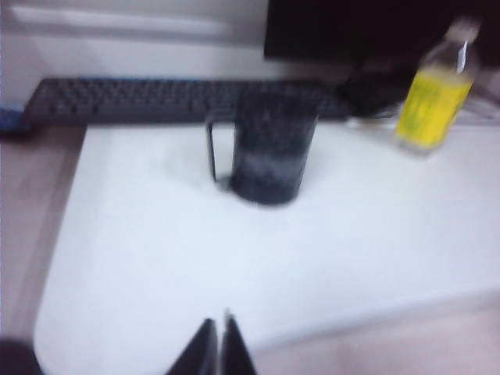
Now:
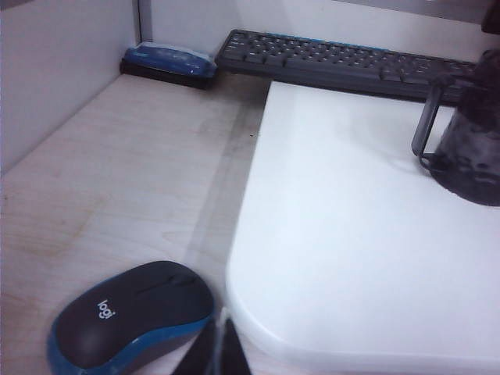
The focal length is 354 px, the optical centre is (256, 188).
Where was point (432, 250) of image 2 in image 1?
[224, 258]
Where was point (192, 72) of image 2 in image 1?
[5, 128]
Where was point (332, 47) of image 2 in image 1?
[147, 84]
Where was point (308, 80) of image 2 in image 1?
[124, 122]
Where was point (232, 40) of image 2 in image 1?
[40, 93]
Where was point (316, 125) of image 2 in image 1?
[132, 165]
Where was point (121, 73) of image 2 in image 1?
out of view
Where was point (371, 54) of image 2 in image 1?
[184, 87]
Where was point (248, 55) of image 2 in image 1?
[57, 108]
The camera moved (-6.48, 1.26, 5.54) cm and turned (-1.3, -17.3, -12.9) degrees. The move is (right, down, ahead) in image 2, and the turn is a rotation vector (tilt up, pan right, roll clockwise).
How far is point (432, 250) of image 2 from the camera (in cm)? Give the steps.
Match in image 1: (224, 258)
Lens distortion: small
With the camera's turn undone = (224, 258) rotated by (1.3, 17.3, 12.9) degrees = (317, 254)
Shift in x = 317 - 432 = -115 px
Pixels from centre = 317 - 256 = 61 px
Depth = (focal length * move right - pixels from centre * move ahead) / shift = (354 * (-6.48) - 61 * 5.54) / (-115) = (-2293.92 - 337.94) / (-115) = -2631.86 / (-115) = 22.9 cm
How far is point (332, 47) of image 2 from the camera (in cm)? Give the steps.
Match in image 1: (147, 84)
Lens distortion: small
With the camera's turn undone = (147, 84) rotated by (1.3, 17.3, 12.9) degrees = (282, 70)
Shift in x = 282 - 332 = -50 px
Pixels from centre = 282 - 256 = 26 px
Depth = (focal length * move right - pixels from centre * move ahead) / shift = (354 * (-6.48) - 26 * 5.54) / (-50) = (-2293.92 - 144.04) / (-50) = -2437.96 / (-50) = 48.8 cm
